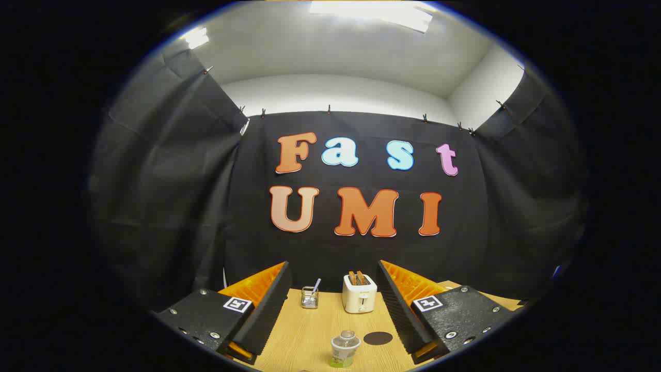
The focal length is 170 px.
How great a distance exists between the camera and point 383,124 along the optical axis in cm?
112.3

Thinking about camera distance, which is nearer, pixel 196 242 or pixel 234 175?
pixel 196 242

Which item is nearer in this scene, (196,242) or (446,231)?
(196,242)

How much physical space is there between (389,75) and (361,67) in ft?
1.550

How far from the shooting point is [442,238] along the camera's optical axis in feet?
2.773

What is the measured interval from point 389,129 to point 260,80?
2.692 m

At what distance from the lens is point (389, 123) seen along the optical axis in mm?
1125

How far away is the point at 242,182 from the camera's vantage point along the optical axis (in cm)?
97.4

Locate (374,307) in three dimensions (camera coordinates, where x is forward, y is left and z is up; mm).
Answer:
(527, -164, -543)

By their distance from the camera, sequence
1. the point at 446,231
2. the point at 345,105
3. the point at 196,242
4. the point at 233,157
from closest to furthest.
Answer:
the point at 196,242
the point at 446,231
the point at 233,157
the point at 345,105

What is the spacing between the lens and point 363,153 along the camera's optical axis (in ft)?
3.358

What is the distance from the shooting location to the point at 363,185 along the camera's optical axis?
3.106 feet

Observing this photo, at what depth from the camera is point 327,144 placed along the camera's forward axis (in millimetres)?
1060

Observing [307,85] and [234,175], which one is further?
[307,85]

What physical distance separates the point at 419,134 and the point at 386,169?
48.6 cm

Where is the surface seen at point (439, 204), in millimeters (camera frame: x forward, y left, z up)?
(910, -650, -83)

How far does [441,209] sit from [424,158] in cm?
40.5

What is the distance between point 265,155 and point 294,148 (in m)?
0.208

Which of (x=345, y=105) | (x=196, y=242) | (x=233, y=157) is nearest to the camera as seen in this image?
(x=196, y=242)

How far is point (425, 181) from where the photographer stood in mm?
954

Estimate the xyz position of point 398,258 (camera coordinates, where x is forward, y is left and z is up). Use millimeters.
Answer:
(819, -349, -411)

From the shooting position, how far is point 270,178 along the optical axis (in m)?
0.998

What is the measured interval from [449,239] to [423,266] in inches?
10.17
